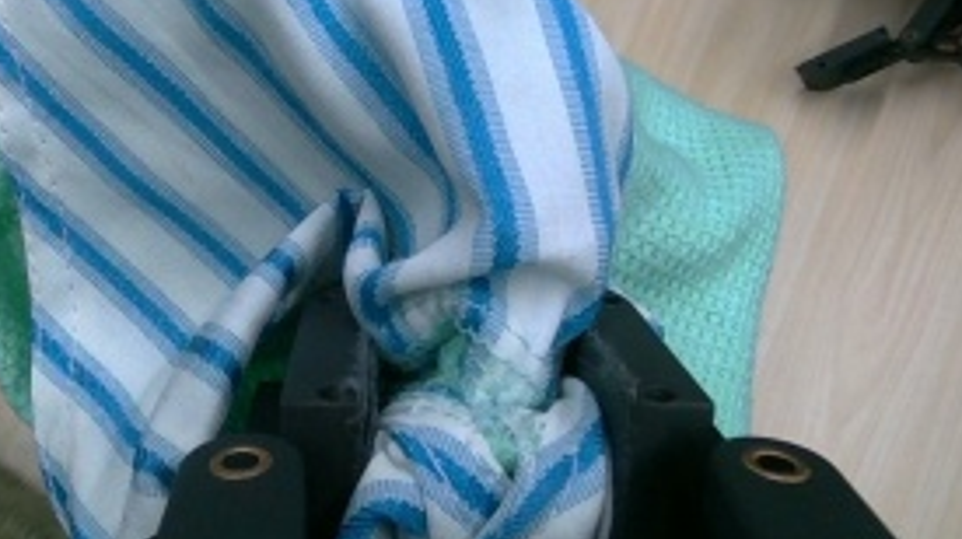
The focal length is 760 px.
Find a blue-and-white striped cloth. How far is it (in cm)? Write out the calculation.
Position in the image: (306, 85)
Opposite edges: (29, 276), (606, 276)
Apparent size = 606 − 29 = 577 px
Real size ≈ 6.9 cm
Distance from the camera = focal length × real size / apparent size = 760 × 6.9 / 577 = 9.1 cm
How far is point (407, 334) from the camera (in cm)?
9.1
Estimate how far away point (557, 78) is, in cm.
8.3
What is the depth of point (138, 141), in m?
0.094
